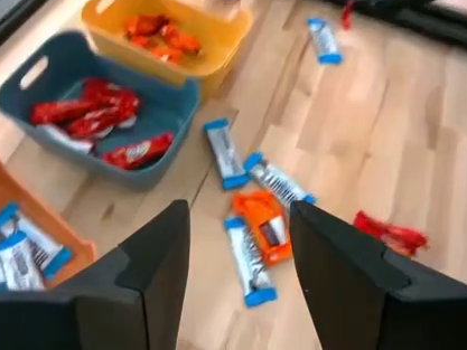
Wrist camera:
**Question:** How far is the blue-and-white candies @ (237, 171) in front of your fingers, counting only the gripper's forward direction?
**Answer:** about 0.311 m

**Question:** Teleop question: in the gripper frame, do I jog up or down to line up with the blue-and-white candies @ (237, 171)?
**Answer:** down

